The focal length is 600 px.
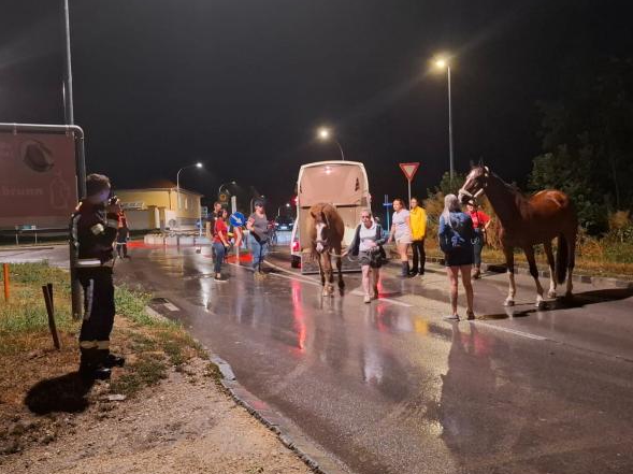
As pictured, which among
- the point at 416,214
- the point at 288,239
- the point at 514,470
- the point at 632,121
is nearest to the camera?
the point at 514,470

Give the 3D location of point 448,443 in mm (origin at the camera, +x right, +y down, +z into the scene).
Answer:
(992, 1549, 4531)

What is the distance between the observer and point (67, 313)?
915 centimetres

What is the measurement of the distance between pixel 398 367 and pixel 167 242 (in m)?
32.9

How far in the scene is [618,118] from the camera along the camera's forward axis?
20.5 meters

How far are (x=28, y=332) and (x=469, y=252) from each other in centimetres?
607

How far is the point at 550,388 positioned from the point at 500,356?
1.27m

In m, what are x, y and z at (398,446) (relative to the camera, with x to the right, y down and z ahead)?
(0.61, 1.56, 4.50)

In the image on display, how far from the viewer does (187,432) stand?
4593 millimetres

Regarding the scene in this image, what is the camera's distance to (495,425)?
16.0ft

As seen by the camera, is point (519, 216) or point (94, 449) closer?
point (94, 449)

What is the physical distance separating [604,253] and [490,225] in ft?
11.9

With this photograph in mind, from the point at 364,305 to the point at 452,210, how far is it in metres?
2.85

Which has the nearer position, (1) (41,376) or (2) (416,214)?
(1) (41,376)

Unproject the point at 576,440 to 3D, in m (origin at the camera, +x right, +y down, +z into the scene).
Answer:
(1.94, 1.51, 4.51)

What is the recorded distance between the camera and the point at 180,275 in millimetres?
17073

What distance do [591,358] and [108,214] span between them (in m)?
5.53

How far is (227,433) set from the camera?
453 centimetres

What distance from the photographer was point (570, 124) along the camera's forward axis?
69.6ft

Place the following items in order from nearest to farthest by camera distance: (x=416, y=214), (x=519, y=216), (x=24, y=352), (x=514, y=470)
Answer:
(x=514, y=470) → (x=24, y=352) → (x=519, y=216) → (x=416, y=214)

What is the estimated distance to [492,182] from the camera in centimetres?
1037

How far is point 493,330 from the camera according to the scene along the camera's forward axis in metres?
8.46

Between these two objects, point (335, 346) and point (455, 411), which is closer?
point (455, 411)
